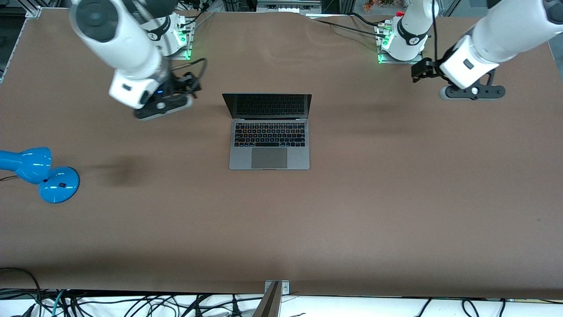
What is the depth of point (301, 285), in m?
0.96
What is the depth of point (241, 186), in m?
1.07
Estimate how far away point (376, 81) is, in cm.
121.2
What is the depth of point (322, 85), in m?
1.21
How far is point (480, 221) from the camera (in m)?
1.03
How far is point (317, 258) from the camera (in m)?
0.99
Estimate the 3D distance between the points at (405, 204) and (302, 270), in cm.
44.2
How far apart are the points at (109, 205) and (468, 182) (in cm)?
133.3
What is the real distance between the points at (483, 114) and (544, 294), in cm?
67.1
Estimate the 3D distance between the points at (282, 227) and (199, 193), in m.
0.33
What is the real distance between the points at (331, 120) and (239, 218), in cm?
52.7
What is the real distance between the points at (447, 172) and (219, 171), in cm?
86.6
